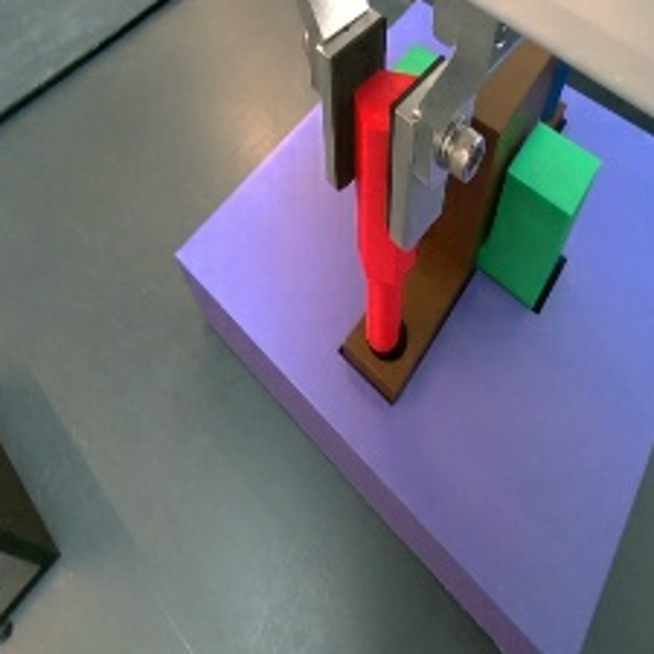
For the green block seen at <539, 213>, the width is 0.031 m.
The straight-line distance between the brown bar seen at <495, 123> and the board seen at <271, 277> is 0.126 m.
